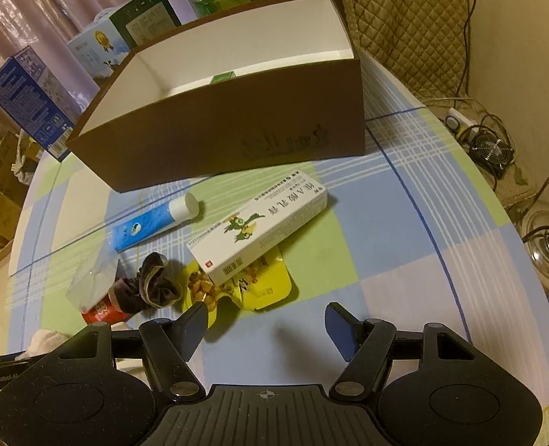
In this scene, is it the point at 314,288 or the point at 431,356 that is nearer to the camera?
the point at 431,356

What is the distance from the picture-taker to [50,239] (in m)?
0.385

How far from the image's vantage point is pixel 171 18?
415 mm

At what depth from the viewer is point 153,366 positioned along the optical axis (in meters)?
0.063

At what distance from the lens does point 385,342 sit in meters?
0.076

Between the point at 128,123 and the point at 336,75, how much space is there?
0.206 meters

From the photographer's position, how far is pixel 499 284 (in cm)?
17.8

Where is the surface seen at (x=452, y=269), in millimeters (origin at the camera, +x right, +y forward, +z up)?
(150, 200, -37)

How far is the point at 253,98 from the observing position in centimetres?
22.6

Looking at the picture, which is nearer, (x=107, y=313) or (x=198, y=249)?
(x=198, y=249)

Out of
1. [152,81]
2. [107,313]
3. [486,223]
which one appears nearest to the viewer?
[486,223]

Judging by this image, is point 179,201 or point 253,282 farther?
point 179,201

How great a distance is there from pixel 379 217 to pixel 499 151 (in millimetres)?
595

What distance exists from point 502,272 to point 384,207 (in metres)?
0.129

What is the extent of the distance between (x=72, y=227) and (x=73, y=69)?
1.364m

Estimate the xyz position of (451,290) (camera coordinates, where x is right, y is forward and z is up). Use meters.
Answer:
(0.145, 0.192, -0.053)

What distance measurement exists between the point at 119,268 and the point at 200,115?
201 mm

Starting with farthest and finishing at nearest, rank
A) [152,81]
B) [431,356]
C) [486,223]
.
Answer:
[152,81], [486,223], [431,356]

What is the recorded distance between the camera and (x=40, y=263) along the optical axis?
1.201 feet

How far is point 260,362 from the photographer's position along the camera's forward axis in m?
0.209

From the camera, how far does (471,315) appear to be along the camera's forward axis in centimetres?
17.6

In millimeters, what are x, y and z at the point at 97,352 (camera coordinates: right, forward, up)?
(-49, 61, -36)

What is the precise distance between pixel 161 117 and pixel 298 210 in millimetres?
159
